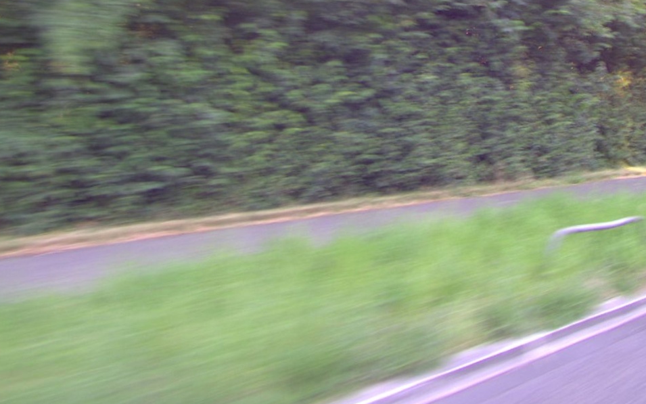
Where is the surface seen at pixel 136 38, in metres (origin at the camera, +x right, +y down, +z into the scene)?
(-2.31, -1.94, 8.22)

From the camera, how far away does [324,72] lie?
9.66m

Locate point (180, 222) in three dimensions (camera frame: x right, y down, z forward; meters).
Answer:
(-1.75, 0.23, 8.38)

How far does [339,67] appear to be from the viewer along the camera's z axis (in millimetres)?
9848

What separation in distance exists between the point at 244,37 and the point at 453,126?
13.6ft

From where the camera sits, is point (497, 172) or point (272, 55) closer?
point (272, 55)

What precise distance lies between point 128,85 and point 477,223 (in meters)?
4.32

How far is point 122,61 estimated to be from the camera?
26.2 ft

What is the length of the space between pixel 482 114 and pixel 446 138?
1457mm

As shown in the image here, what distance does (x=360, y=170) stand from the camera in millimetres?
10628

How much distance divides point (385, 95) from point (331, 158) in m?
1.45

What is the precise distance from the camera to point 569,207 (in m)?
7.91

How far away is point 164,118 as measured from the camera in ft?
28.1

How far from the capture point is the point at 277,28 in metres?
9.13

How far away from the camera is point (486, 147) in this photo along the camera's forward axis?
1244 centimetres

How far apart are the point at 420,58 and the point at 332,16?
64.4 inches

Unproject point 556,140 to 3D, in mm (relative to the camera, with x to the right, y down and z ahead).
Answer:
(4728, -1199, 13428)

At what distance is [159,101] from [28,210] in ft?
6.22

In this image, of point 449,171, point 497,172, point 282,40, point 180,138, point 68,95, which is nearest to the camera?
point 68,95

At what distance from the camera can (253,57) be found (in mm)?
8810

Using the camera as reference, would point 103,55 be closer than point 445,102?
Yes

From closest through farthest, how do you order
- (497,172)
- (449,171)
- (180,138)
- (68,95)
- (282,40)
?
1. (68,95)
2. (180,138)
3. (282,40)
4. (449,171)
5. (497,172)
